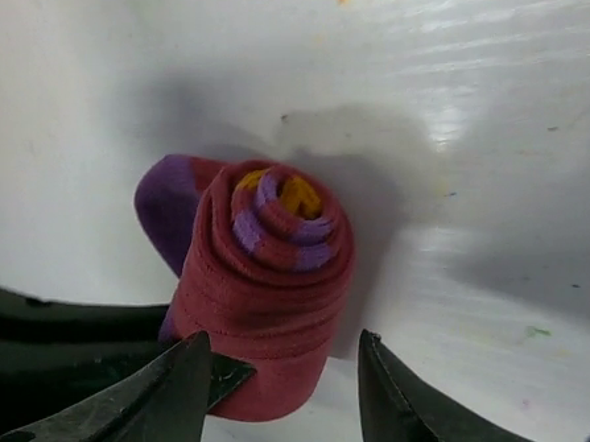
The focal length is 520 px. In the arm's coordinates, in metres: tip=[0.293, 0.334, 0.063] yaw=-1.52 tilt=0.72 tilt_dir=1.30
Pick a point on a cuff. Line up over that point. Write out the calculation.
Cuff: at (281, 207)
Going straight down, the gripper lands at: (336, 303)
Gap right in the picture: about -0.018 m
Gap up in the picture: about 0.029 m
Picture right, in the arm's axes = (cos(yaw), sin(yaw)) = (cos(-1.52), sin(-1.52)) = (0.051, -0.999)
Picture up, in the arm's axes = (-sin(yaw), cos(yaw)) = (0.999, 0.051)
Move = gap right * picture right + gap up * picture up = -0.018 * (0.051, -0.999) + 0.029 * (0.999, 0.051) = (0.028, 0.019) m
New position = tip + move = (0.293, 0.334) + (0.028, 0.019) = (0.321, 0.353) m
Distance to move = sqrt(0.028^2 + 0.019^2) = 0.034 m
Lined up already (within 0.02 m)? 0.034 >= 0.02, so no
